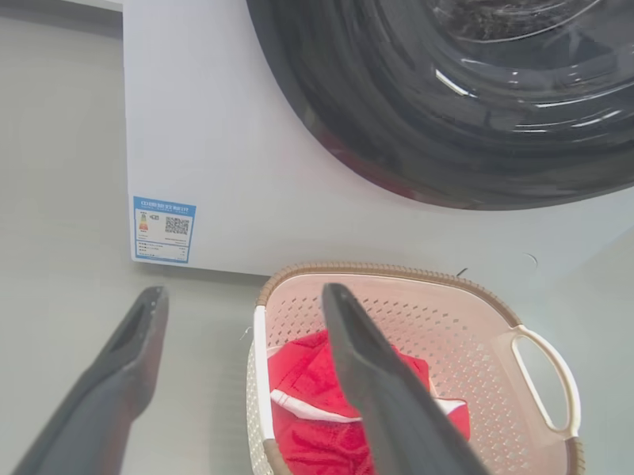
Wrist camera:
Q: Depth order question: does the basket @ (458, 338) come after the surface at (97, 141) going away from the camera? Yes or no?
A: No
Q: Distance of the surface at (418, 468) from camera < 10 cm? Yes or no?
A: Yes
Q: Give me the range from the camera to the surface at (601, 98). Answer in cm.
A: 35.2 cm
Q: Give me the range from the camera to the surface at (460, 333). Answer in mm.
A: 469 mm
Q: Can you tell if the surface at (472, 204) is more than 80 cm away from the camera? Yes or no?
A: No
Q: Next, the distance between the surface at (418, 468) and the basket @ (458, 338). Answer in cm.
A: 44.6 cm
